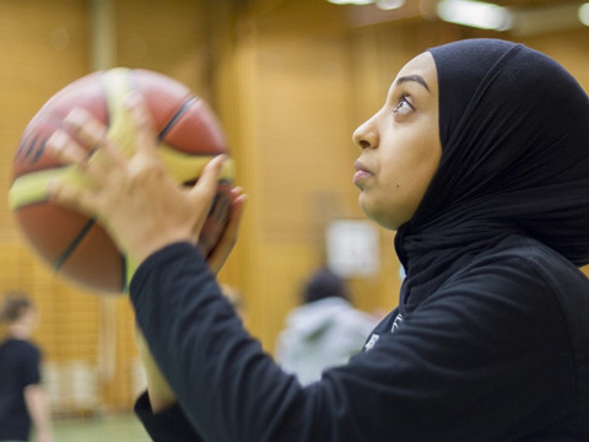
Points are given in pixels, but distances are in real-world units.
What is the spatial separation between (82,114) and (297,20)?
48.1 ft

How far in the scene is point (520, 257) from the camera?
4.53ft

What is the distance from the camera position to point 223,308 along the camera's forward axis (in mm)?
1308

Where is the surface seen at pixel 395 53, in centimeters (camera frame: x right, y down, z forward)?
(182, -301, 1680)

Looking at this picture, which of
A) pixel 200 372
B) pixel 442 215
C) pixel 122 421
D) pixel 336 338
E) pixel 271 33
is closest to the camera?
pixel 200 372

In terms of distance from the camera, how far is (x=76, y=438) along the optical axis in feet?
37.1

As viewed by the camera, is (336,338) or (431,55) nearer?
(431,55)

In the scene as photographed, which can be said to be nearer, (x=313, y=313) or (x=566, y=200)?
(x=566, y=200)

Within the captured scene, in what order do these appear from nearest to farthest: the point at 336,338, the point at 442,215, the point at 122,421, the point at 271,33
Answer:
1. the point at 442,215
2. the point at 336,338
3. the point at 122,421
4. the point at 271,33

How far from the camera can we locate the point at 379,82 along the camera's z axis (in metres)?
16.4

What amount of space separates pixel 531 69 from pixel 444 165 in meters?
0.21

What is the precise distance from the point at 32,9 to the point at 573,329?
13.7 meters

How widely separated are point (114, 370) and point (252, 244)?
2966 mm

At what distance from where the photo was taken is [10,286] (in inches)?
522

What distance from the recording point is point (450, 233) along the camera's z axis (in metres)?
1.50

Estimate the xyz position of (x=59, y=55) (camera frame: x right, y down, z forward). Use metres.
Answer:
(-3.50, -2.46, 14.07)

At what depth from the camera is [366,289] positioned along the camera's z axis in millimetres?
15901

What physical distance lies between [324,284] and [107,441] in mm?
5763

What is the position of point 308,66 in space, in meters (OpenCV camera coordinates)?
(0.24, -2.62, 15.91)

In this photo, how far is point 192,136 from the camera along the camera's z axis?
66.9 inches

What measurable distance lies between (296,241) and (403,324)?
14.1 meters

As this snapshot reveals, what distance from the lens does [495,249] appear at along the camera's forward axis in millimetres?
1448

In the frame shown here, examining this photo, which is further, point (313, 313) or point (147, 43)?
point (147, 43)
